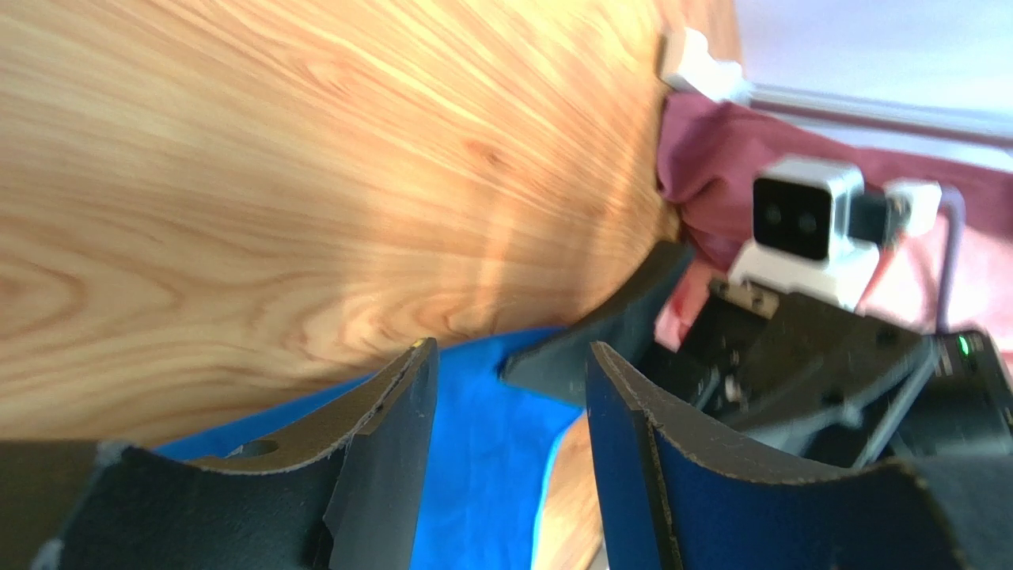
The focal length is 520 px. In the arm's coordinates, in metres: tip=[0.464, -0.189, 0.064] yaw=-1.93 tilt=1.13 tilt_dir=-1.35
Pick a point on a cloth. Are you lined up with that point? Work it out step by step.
Cloth: pixel (501, 424)
Where the gripper would land if lowered straight down: (377, 318)
Error right in the picture: about 0.081 m
Error up in the picture: about -0.090 m
Picture right, in the arm's axes = (cos(yaw), sin(yaw)) = (cos(-1.93), sin(-1.93)) = (-0.352, -0.936)
Picture up, in the arm's axes = (-sin(yaw), cos(yaw)) = (0.936, -0.352)
Move = error right * picture right + error up * picture up = 0.081 * (-0.352, -0.936) + (-0.090) * (0.936, -0.352) = (-0.113, -0.044) m
Goal = tip + move = (0.464, -0.189) + (-0.113, -0.044) = (0.351, -0.233) m
Length of the move = sqrt((-0.113)^2 + (-0.044)^2) = 0.121 m
Lined up (within 0.02 m)? 0.121 >= 0.02, so no
